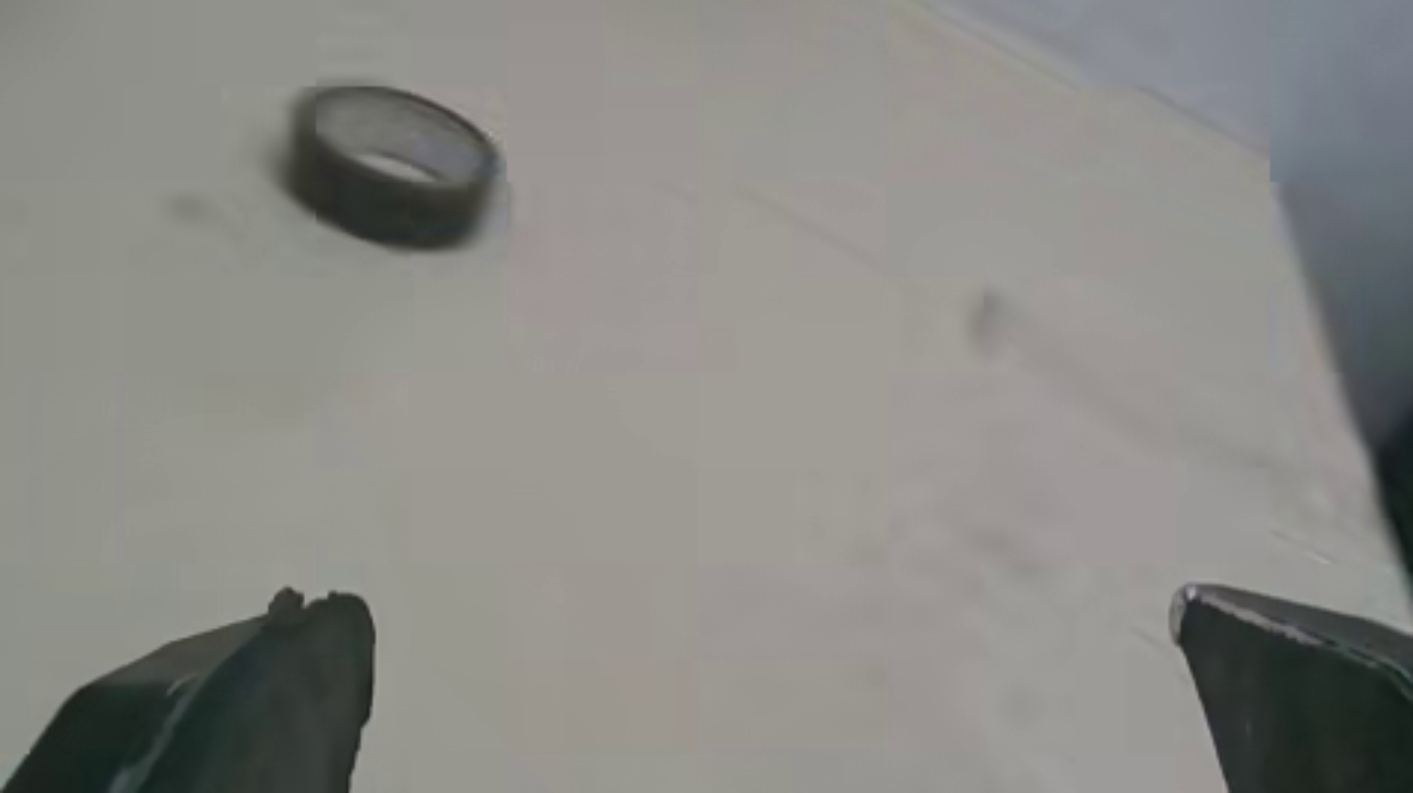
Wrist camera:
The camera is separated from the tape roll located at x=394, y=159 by 30 cm.
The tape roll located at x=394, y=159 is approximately 5 cm in width.
